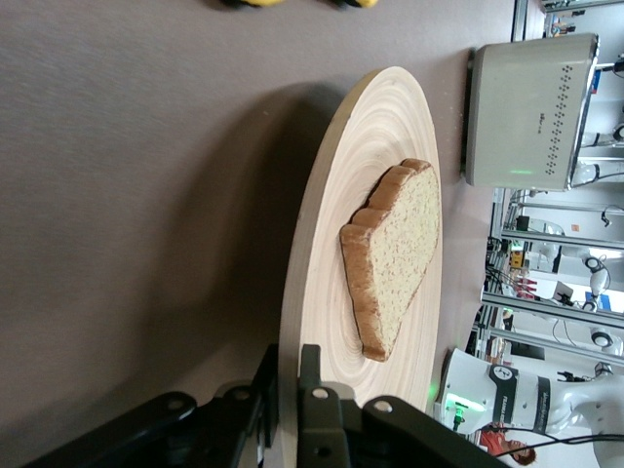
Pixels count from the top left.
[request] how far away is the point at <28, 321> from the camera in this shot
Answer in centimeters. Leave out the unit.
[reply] 11.0
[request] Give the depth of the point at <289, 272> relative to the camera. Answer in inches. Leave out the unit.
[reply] 5.5
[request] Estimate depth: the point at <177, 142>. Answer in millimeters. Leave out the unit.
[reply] 149
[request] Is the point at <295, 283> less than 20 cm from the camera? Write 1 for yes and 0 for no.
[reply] 1
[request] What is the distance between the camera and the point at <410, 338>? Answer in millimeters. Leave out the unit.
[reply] 351
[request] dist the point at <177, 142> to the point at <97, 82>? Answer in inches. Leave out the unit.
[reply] 1.4
